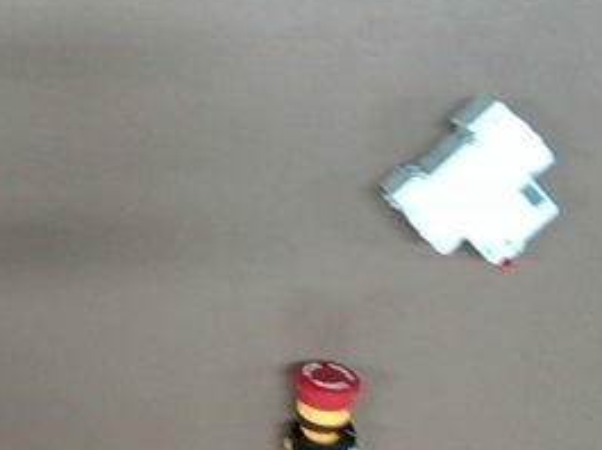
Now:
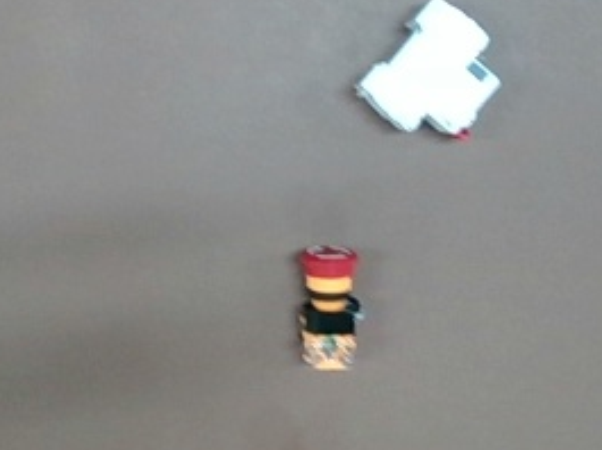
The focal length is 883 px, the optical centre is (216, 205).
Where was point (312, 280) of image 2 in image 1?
[305, 408]
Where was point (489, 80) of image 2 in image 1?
[545, 207]
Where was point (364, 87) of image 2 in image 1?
[396, 197]
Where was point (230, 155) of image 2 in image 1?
[225, 248]
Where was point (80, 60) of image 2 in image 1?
[55, 116]
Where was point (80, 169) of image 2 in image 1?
[44, 245]
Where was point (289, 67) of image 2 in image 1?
[308, 152]
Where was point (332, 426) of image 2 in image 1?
out of view
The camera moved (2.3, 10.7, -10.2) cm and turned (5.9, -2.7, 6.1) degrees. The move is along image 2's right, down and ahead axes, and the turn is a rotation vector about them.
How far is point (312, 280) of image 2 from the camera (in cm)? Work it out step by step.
In image 1: (305, 408)
Lens distortion: small
Without the rotation = (305, 408) rotated by (-5.9, 2.7, -6.1) degrees = (377, 495)
Parallax in y = 495 − 280 = 215 px
Pixels from centre = 495 − 205 = 290 px
Depth = (focal length × move down − pixels from centre × move ahead) / parallax = (883 × 10.7 − 290 × (-10.2)) / 215 = (9448.1 − (-2958)) / 215 = 12406.1 / 215 = 57.7 cm
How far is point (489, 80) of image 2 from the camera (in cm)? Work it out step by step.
In image 1: (545, 207)
Lens distortion: small
Without the rotation = (545, 207) rotated by (-5.9, 2.7, -6.1) degrees = (598, 261)
Parallax in y = 261 − 80 = 181 px
Pixels from centre = 261 − 205 = 56 px
Depth = (focal length × move down − pixels from centre × move ahead) / parallax = (883 × 10.7 − 56 × (-10.2)) / 181 = (9448.1 − (-571.2)) / 181 = 10019.3 / 181 = 55.4 cm
